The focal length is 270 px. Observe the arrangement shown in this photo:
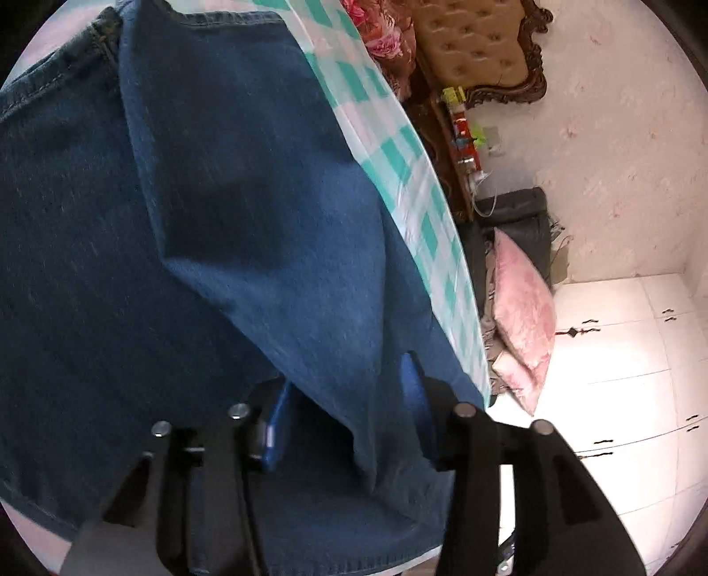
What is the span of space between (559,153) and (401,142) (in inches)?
54.89

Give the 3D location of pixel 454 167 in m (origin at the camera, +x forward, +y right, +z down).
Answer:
(0.954, 0.403, -0.495)

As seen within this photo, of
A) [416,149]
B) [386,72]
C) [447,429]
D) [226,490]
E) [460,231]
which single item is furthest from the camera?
[460,231]

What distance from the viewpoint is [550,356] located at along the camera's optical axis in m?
0.965

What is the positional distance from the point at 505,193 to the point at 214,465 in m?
1.682

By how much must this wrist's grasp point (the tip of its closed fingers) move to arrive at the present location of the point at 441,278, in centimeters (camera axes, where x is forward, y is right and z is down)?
(23.1, 12.2, -5.3)

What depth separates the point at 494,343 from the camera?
3.459ft

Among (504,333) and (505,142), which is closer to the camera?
(504,333)

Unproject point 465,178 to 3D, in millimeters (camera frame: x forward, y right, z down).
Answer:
(1086, 510, -511)

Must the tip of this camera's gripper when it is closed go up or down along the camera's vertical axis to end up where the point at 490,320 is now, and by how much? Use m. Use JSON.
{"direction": "down", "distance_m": 0.068}

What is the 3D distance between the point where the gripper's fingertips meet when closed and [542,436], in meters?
0.092

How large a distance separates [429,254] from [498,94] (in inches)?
47.77

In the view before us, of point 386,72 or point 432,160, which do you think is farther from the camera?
point 432,160

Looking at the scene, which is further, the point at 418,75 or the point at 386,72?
the point at 418,75

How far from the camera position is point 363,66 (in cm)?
26.9

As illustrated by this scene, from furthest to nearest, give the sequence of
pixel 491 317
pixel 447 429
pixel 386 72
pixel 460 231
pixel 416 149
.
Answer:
pixel 460 231, pixel 491 317, pixel 386 72, pixel 416 149, pixel 447 429

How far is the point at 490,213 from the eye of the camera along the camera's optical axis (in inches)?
46.66

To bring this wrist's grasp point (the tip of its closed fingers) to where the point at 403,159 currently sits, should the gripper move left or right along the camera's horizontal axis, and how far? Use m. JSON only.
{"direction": "right", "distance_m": 0.064}

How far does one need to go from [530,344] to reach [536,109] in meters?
1.164

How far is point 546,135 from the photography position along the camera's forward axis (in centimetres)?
99.5

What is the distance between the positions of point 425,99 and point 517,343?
0.994m

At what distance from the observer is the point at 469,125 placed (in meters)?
1.099

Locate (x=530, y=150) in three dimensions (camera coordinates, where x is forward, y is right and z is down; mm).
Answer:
(1098, 960, -761)

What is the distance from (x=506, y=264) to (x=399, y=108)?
86.5cm

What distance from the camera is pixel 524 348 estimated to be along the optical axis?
927mm

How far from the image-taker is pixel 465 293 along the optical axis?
0.528 m

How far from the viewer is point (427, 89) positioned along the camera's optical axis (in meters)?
0.941
